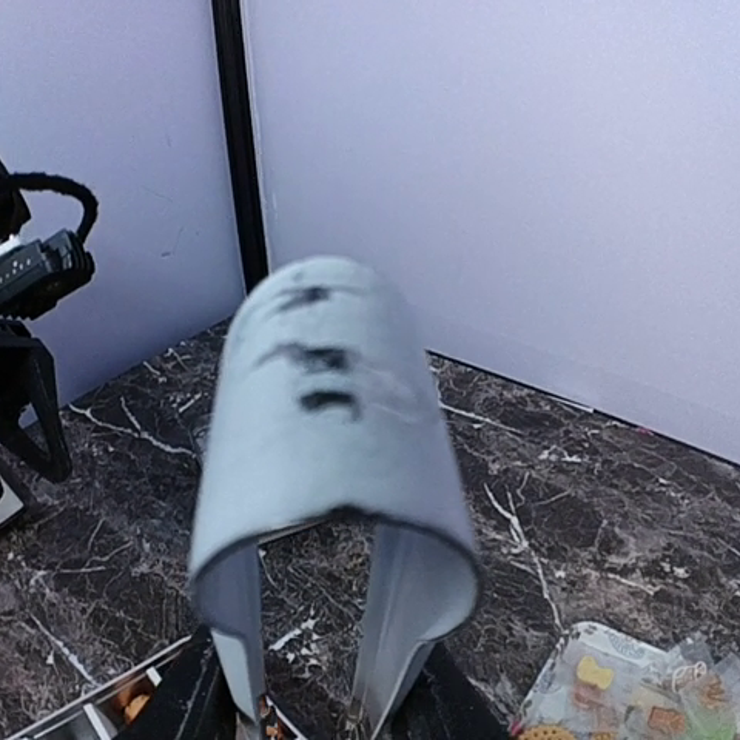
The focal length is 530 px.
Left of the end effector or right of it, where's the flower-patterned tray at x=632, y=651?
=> right
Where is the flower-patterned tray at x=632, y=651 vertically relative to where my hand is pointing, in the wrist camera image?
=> Approximately 20.3 cm down.
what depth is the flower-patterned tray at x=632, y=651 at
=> Somewhere near 27.7 cm.
